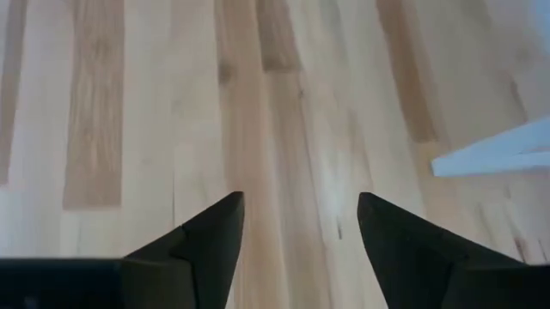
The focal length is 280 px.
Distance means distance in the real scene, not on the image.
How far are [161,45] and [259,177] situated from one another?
0.161 metres

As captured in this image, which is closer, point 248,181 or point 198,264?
point 198,264

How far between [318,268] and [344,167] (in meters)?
0.089

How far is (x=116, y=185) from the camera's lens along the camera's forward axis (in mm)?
233

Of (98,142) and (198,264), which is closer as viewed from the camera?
(198,264)

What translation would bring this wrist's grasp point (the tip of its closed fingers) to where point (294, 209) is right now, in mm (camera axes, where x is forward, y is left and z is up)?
(131, -5, -27)

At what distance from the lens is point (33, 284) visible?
0.035 metres

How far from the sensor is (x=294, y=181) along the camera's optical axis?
0.246m

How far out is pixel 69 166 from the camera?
23.4 cm

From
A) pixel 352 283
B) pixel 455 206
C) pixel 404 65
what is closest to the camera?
pixel 352 283

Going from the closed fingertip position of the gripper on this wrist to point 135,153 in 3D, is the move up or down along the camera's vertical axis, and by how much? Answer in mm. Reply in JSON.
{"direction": "up", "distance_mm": 21}

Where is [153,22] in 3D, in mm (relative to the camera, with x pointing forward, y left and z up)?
(274, 122, 133)

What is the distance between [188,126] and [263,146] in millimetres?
70

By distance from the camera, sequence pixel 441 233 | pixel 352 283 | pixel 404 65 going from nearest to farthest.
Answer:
pixel 441 233 < pixel 352 283 < pixel 404 65

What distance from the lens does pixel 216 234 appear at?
0.235 feet

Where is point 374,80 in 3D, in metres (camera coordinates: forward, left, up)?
(0.277, -0.098, 0.076)

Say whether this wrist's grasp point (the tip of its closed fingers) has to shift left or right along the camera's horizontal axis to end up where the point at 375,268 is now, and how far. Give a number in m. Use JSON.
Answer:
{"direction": "right", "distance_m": 0.022}

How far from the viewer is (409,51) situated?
289mm

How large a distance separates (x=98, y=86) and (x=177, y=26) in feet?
0.311

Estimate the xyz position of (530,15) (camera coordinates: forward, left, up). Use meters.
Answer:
(0.313, -0.287, 0.159)

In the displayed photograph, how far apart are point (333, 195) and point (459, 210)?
0.116 m

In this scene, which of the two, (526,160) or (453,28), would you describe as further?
(453,28)

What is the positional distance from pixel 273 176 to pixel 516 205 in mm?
227

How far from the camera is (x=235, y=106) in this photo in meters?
0.259

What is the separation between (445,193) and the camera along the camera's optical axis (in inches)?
9.98

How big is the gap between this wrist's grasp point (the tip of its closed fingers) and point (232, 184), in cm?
14.0

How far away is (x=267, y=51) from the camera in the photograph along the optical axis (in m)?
0.276
